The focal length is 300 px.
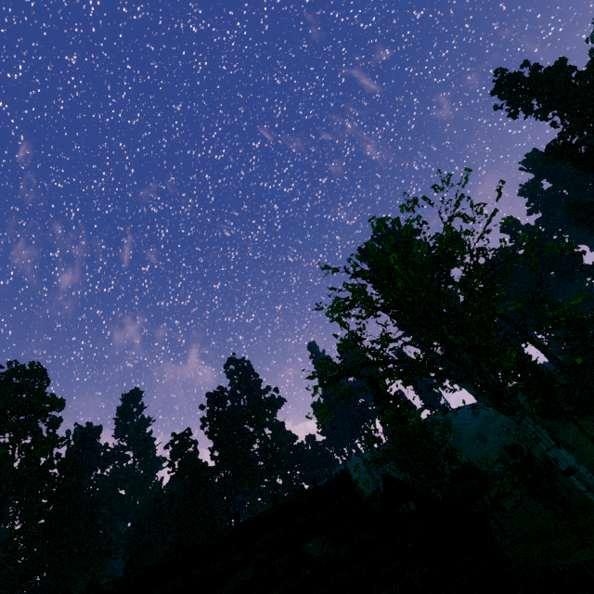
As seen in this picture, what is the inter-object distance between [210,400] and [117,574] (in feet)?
155

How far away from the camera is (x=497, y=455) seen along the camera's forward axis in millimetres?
62531

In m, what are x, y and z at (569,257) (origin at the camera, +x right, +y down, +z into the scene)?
(62.20, -9.01, 67.81)

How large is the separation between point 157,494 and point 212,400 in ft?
102

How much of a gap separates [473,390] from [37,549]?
68.9 meters

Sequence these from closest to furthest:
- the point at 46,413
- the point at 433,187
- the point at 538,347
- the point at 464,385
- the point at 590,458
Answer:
the point at 464,385 → the point at 433,187 → the point at 590,458 → the point at 46,413 → the point at 538,347

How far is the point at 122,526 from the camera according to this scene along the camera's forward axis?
78375 mm

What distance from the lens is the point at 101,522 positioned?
2950 inches

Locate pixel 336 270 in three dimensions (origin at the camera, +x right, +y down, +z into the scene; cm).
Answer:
(186, -125, 1404)

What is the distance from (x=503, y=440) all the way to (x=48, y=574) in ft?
290

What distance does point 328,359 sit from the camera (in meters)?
15.5

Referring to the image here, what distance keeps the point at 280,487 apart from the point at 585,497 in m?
58.8

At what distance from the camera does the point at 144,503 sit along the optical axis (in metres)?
75.2

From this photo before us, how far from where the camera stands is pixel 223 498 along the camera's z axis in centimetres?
6450

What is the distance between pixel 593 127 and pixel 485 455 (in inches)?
2577

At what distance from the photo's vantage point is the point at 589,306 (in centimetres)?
7506

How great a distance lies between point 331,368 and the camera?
571 inches

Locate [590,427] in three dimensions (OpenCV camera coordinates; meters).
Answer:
(44.54, 19.77, 45.03)

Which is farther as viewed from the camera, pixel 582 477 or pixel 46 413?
pixel 46 413

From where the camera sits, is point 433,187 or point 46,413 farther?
point 46,413

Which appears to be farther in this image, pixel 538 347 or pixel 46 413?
pixel 538 347

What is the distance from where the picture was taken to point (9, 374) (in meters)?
55.0

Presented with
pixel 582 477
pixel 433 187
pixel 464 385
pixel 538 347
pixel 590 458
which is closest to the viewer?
pixel 582 477
